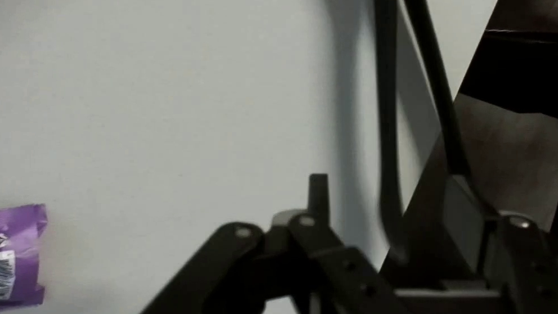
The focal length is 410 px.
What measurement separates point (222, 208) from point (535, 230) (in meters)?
0.183

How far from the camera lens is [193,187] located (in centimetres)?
25.3

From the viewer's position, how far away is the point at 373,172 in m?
0.280

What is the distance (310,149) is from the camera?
0.263 metres

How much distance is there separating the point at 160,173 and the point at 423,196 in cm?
131.1

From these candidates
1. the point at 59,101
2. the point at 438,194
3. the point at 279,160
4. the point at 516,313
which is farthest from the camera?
the point at 438,194

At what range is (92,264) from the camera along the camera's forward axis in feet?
0.834

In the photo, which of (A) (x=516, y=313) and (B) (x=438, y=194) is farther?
(B) (x=438, y=194)

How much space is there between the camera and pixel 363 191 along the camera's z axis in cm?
28.3

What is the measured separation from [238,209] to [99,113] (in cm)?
9.7

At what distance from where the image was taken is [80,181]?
9.30 inches

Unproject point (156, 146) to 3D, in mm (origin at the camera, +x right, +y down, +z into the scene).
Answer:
(-69, -6, 240)

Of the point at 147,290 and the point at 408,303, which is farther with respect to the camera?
the point at 147,290

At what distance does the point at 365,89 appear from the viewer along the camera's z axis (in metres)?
0.259

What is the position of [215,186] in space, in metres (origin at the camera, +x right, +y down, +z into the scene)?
(-0.038, 0.018, 0.256)

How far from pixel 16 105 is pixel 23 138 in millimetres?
18

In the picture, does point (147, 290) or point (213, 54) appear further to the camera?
point (147, 290)

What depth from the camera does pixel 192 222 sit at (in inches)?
10.26

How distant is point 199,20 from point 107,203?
0.379 ft

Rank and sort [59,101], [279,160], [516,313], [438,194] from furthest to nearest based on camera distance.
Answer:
[438,194] > [279,160] > [59,101] > [516,313]

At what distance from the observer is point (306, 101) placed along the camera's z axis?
252 mm

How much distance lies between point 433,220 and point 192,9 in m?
1.408

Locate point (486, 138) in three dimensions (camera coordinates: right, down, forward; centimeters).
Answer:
(68.0, -6.1, 130.5)
